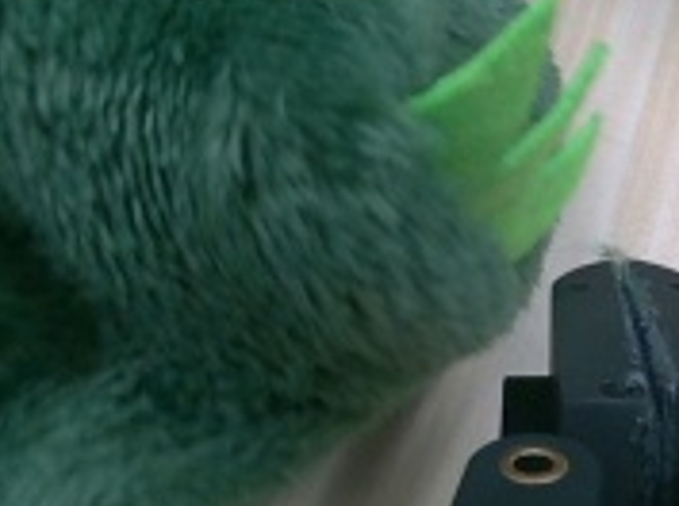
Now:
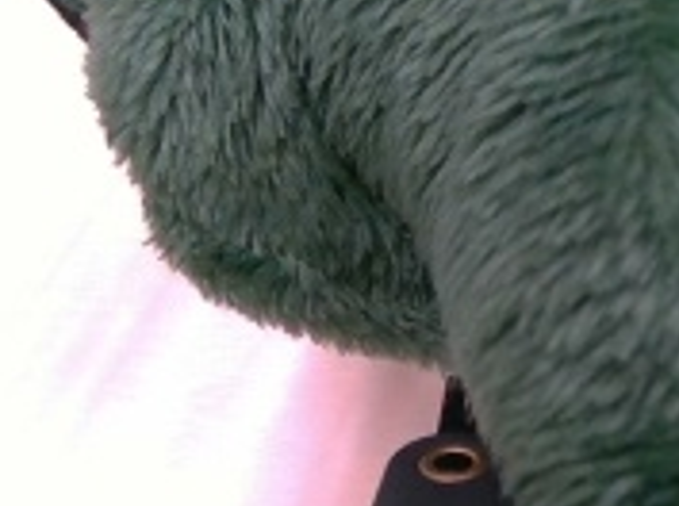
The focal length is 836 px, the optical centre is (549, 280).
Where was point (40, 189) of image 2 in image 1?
out of view
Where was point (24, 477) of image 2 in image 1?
out of view
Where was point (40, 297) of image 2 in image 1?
out of view
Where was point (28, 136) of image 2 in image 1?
out of view
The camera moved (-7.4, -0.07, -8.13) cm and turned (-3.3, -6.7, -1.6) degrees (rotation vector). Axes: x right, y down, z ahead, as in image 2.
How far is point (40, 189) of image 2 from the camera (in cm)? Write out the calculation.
In image 1: out of view, so can't triangulate
Depth ~ 22.6 cm
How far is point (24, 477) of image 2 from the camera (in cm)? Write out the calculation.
In image 1: out of view, so can't triangulate
Depth ~ 19.6 cm
